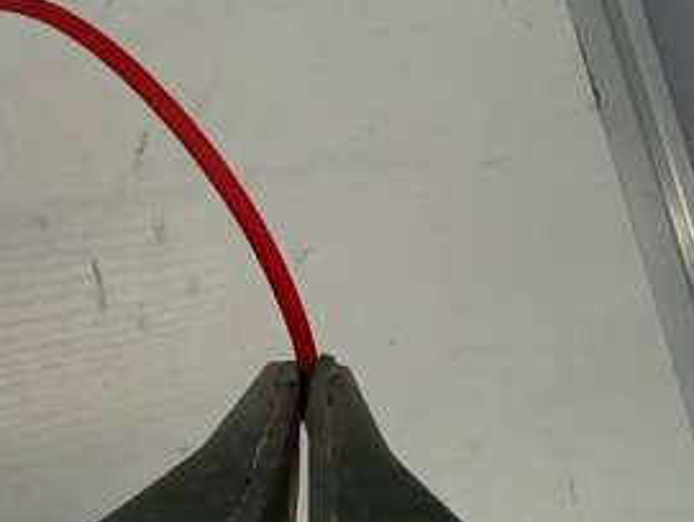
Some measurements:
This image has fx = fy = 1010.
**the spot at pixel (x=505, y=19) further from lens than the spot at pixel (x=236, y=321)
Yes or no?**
Yes

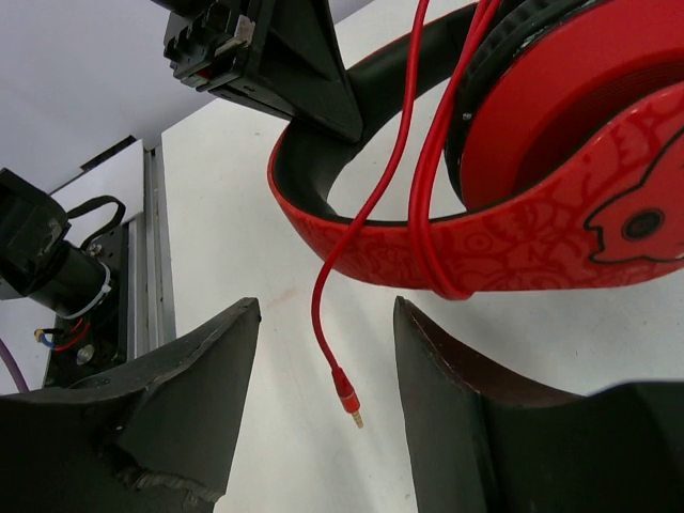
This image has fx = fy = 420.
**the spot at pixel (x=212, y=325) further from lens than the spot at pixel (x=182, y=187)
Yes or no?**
No

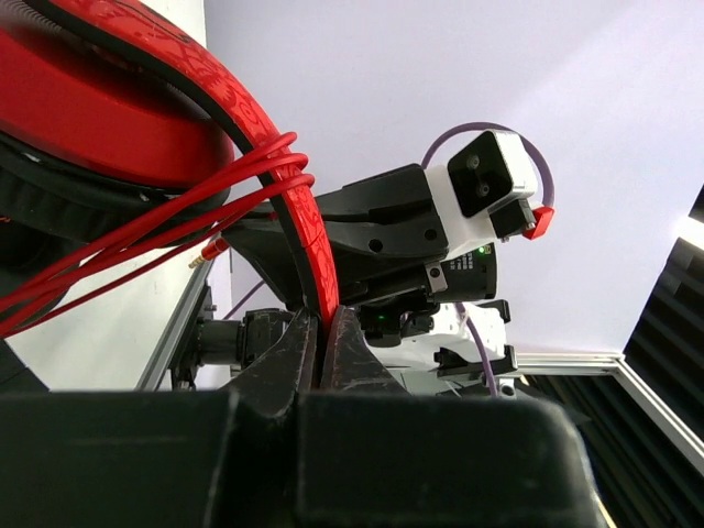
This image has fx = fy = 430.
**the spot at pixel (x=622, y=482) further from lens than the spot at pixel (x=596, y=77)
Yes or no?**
Yes

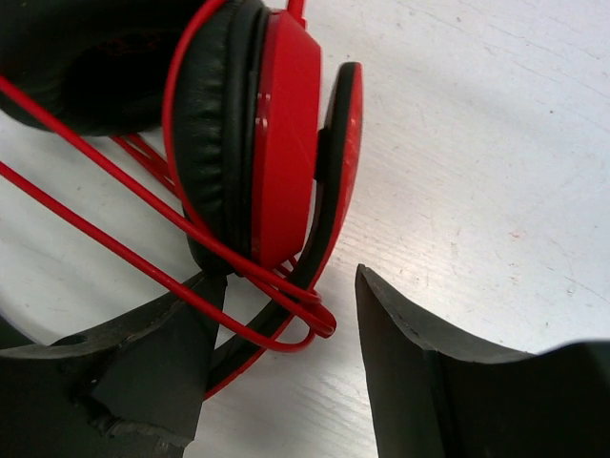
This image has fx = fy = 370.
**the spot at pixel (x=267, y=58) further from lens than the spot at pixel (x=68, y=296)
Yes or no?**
No

